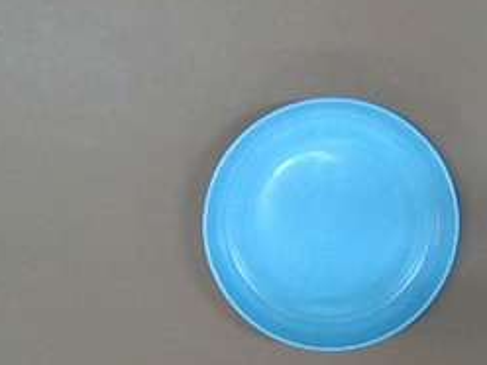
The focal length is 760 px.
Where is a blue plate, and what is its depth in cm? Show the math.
Position in the image: (332, 224)
Endpoints: (205, 224), (458, 224)
Span in the image = 458 - 205 = 253 px
Real span: about 19.8 cm
Depth = focal length * real span / span in the image = 760 * 19.8 / 253 = 59.5 cm
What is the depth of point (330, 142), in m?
0.608
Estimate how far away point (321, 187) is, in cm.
61.1
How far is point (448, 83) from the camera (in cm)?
61.3
